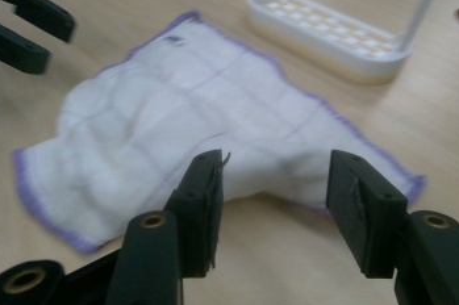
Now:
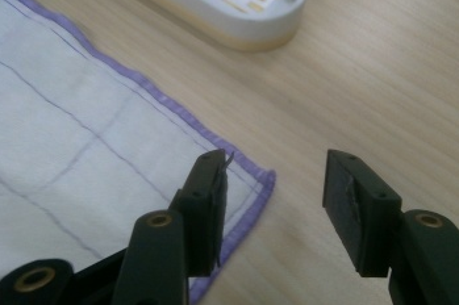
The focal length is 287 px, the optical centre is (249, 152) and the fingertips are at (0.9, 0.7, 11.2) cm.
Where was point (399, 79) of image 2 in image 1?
out of view
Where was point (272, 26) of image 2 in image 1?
[387, 67]
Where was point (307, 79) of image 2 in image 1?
[410, 103]
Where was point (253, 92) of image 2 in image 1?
[375, 110]
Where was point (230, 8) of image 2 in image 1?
[360, 54]
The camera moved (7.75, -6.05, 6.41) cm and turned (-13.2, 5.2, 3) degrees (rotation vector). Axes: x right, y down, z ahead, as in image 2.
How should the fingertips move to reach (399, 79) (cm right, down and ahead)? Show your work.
In image 1: out of view, so can't triangulate
Depth by eye: about 17.6 cm
Right of the camera = (x - centre x) * depth / focal length = (399 - 249) * 17.6 / 287 = 9.2 cm
Down from the camera = (y - centre y) * depth / focal length = (79 - 152) * 17.6 / 287 = -4.5 cm
From the fingertips = (right, down, depth) - fingertips = (9.2, -4.5, 17.6) - (0.9, 0.7, 11.2) = (8.3, -5.2, 6.4) cm
Between the fingers? no
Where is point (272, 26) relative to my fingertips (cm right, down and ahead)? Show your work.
In image 1: (387, 67)
Lens distortion: small
Corrected for the turn = (387, 67) rotated by (13.2, -5.2, -3) degrees = (362, -14)
Parallax in x = 362 - 272 = 90 px
Pixels from centre = 362 - 249 = 113 px
Depth = (focal length * move right - pixels from centre * move ahead) / parallax = (287 * 7.75 - 113 * 6.41) / 90 = (2224.25 - 724.33) / 90 = 1499.92 / 90 = 16.7 cm
Right of the camera = (x - centre x) * depth / focal length = (272 - 249) * 16.7 / 287 = 1.3 cm
Down from the camera = (y - centre y) * depth / focal length = (26 - 152) * 16.7 / 287 = -7.3 cm
From the fingertips = (right, down, depth) - fingertips = (1.3, -7.3, 16.7) - (0.9, 0.7, 11.2) = (0.4, -8.0, 5.5) cm
Between the fingers? no
